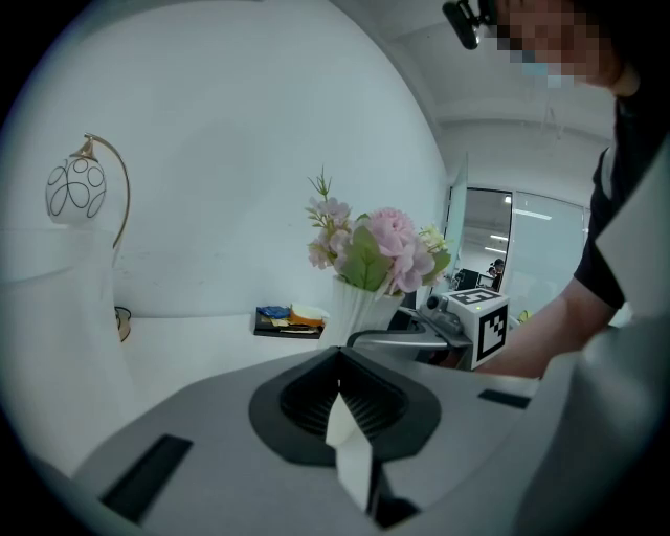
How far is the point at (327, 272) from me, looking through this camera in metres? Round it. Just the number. 0.68
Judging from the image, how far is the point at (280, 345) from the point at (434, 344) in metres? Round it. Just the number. 0.36
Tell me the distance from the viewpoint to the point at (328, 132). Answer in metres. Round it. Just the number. 0.51
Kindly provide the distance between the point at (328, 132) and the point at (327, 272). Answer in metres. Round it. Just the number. 0.59
